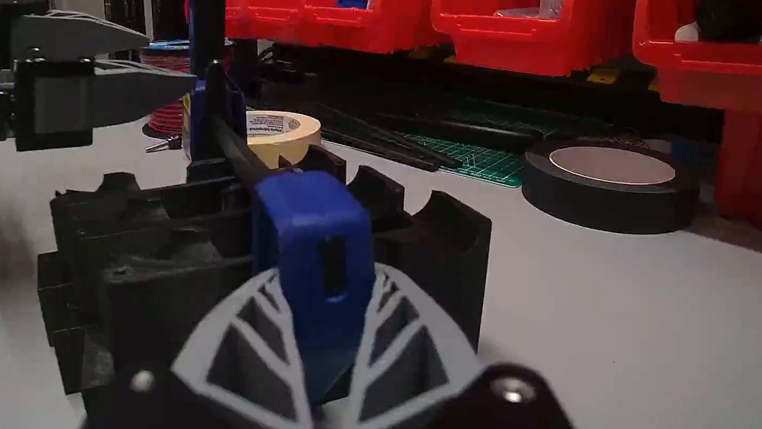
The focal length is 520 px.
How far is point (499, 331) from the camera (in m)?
0.206
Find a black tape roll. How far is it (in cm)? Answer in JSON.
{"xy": [576, 180], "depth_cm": 30.1}
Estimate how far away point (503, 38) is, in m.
0.326
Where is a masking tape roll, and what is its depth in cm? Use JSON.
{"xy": [297, 129], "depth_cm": 42.4}
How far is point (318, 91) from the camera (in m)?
0.659
